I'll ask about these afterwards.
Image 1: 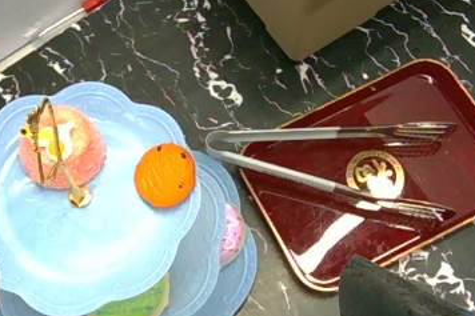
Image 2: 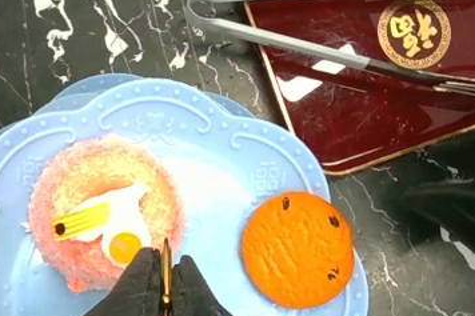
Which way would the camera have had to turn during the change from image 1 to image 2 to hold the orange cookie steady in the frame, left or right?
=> right
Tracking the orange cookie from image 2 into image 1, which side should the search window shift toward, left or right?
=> left
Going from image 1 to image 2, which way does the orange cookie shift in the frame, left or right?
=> right
